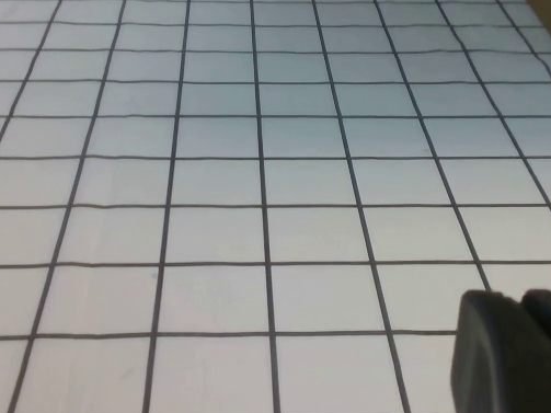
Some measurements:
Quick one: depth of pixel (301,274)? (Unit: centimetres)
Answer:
29.2 cm
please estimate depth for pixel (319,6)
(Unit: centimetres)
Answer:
49.1 cm
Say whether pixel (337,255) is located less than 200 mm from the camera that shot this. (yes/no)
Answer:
no
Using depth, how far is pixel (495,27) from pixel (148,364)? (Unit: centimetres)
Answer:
35.6 cm
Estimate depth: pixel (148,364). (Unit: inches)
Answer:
10.0 in
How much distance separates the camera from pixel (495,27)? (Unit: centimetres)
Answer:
47.7 cm
